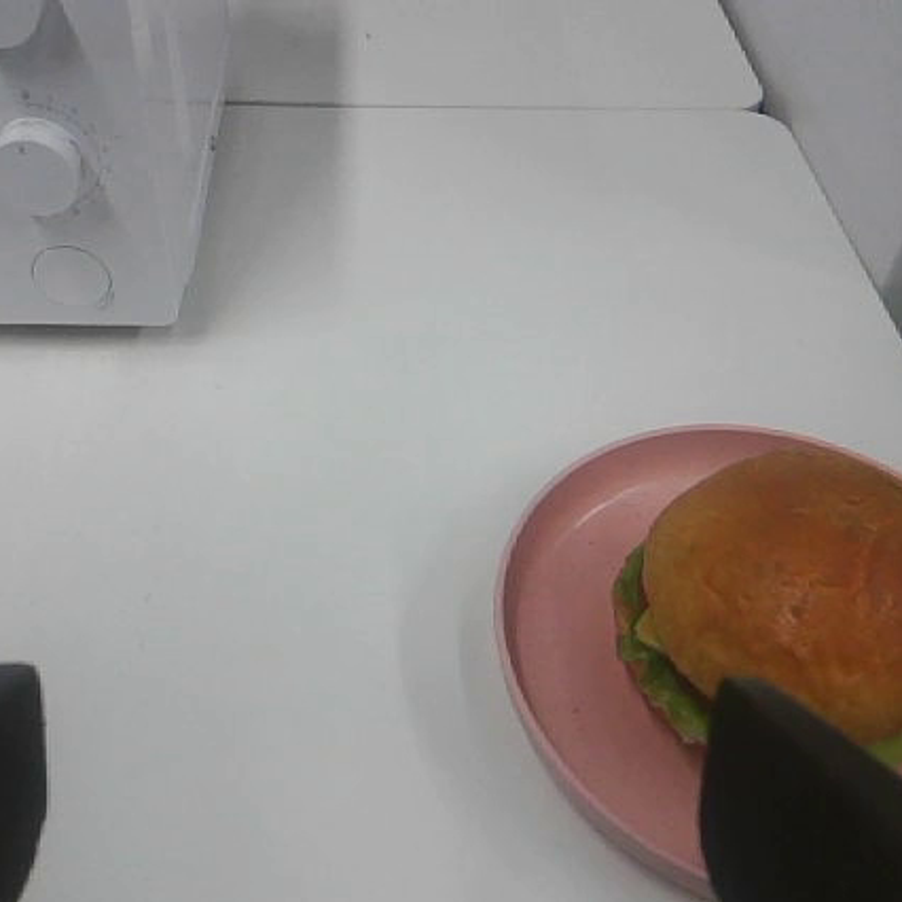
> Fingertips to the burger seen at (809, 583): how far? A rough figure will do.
23 cm
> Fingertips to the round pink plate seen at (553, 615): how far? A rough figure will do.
30 cm
